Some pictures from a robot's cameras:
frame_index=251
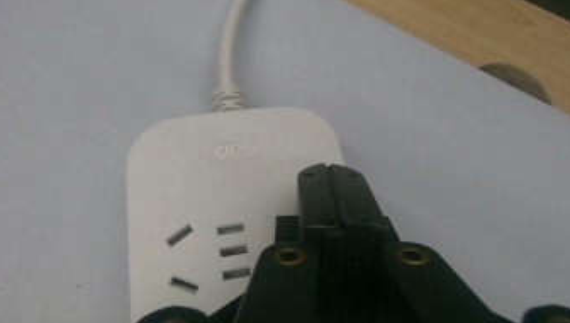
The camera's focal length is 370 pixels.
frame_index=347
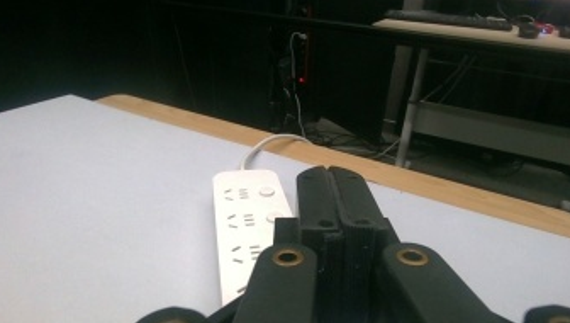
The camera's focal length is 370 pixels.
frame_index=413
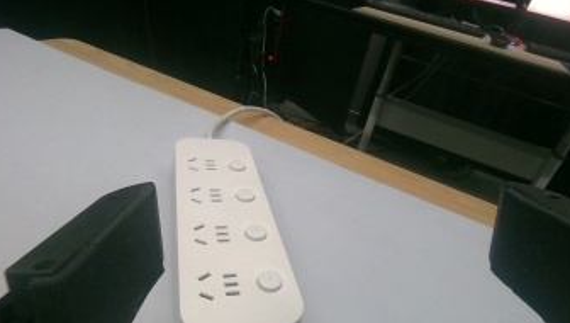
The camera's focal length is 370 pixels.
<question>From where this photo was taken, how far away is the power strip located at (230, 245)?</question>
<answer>It's about 22.9 cm away.</answer>
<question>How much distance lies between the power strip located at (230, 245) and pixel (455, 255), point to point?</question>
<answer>That's roughly 20.9 cm.</answer>
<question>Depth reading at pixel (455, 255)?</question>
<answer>32.1 cm, roughly.</answer>
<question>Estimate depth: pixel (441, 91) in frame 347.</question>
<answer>181.7 cm.</answer>
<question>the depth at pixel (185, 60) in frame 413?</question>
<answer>Roughly 215.3 cm from the viewpoint.</answer>
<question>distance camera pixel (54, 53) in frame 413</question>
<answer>Approximately 54.0 cm.</answer>
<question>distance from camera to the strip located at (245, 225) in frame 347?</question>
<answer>Close to 30.7 cm.</answer>
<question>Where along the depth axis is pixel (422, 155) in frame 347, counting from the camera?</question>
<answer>203.3 cm.</answer>
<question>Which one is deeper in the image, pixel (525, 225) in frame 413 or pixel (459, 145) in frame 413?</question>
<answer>Farther: pixel (459, 145) in frame 413</answer>
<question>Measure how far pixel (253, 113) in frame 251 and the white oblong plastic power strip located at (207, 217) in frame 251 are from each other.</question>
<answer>~3.8 cm</answer>
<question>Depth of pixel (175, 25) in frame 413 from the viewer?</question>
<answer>About 199.8 cm.</answer>
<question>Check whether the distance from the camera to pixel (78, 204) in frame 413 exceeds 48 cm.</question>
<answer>no</answer>
